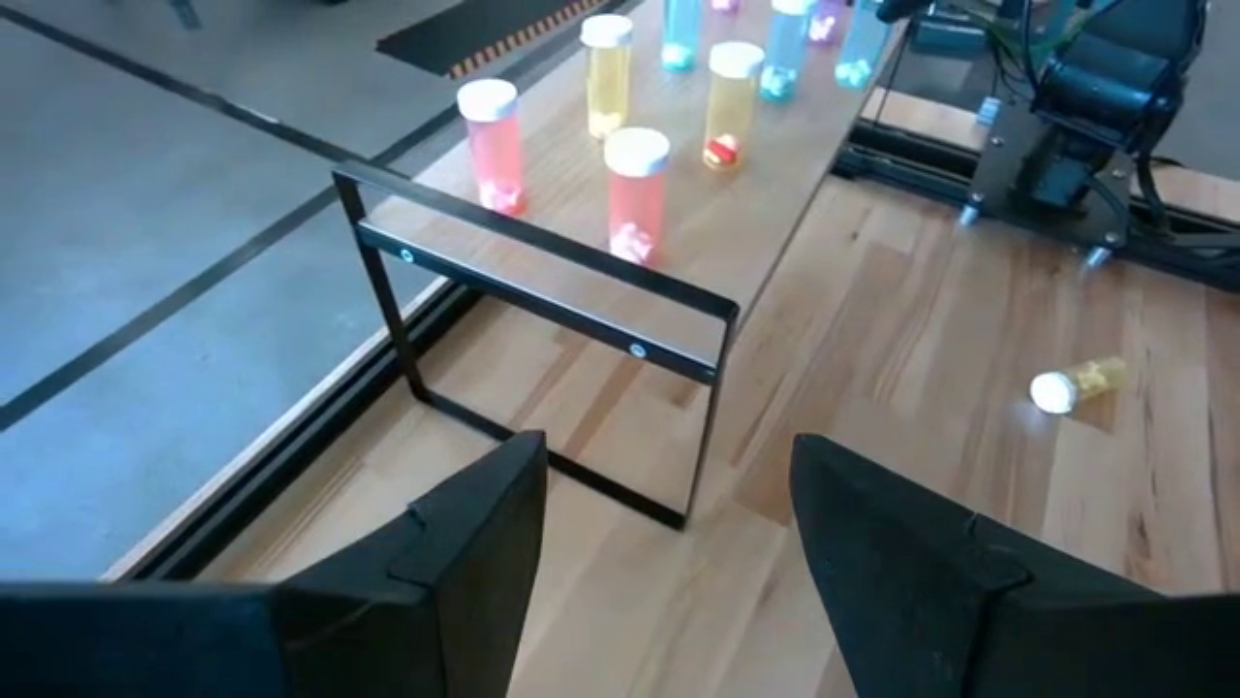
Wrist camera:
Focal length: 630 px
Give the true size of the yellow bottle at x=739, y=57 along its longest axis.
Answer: 2.6 inches.
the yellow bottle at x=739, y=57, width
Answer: 1.0 inches.
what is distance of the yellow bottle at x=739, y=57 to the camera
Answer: 12.2 inches.
